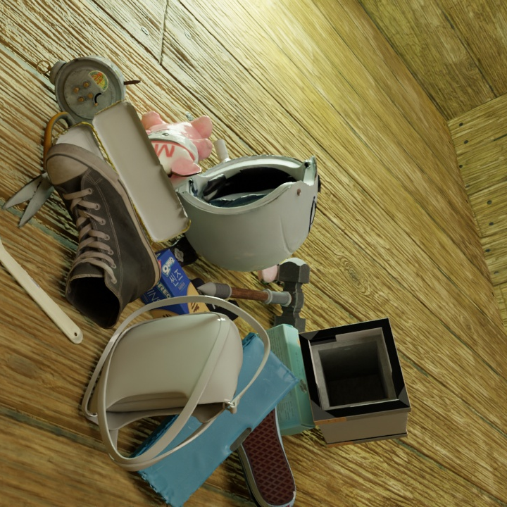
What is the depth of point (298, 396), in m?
1.050
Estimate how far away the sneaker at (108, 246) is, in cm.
82.8
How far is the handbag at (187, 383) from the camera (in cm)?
75.1
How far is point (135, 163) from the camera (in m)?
0.891
